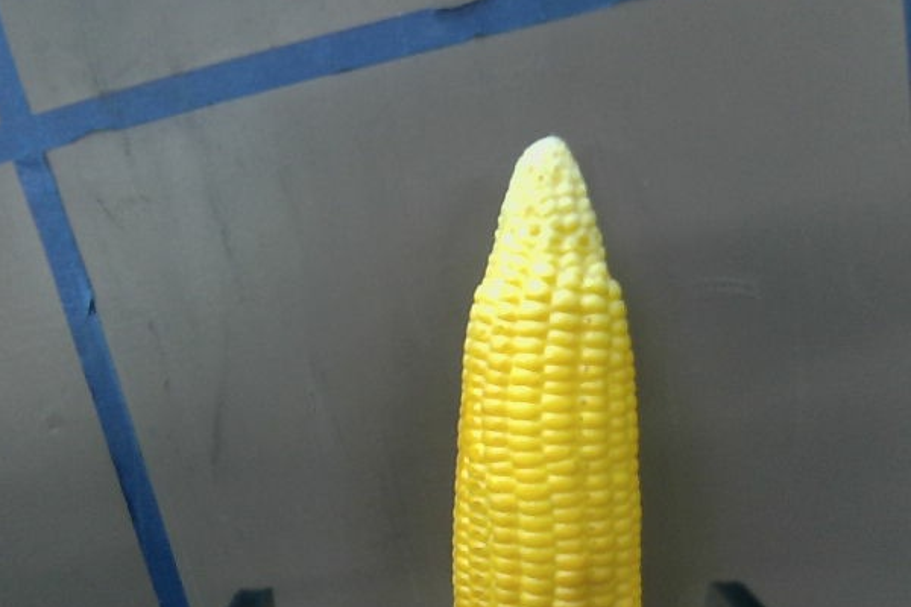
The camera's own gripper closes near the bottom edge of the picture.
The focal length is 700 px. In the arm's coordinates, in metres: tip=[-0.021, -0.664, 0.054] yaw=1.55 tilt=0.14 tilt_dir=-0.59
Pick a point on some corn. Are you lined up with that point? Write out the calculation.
Corn: at (548, 503)
Where the gripper would land: (483, 576)
Error right in the image ≈ 0.015 m
Error up in the image ≈ 0.021 m
Image right, in the arm's axes = (cos(yaw), sin(yaw)) = (cos(1.55), sin(1.55)) = (0.021, 1.000)
Image up, in the arm's axes = (-sin(yaw), cos(yaw)) = (-1.000, 0.021)
Move = error right × image right + error up × image up = 0.015 × (0.021, 1.000) + 0.021 × (-1.000, 0.021) = (-0.021, 0.015) m
Target = tip + move = (-0.021, -0.664) + (-0.021, 0.015) = (-0.042, -0.649) m
Length of the move = √((-0.021)² + 0.015²) = 0.026 m
Lined up (within 0.02 m)? 0.026 ≥ 0.02, so no
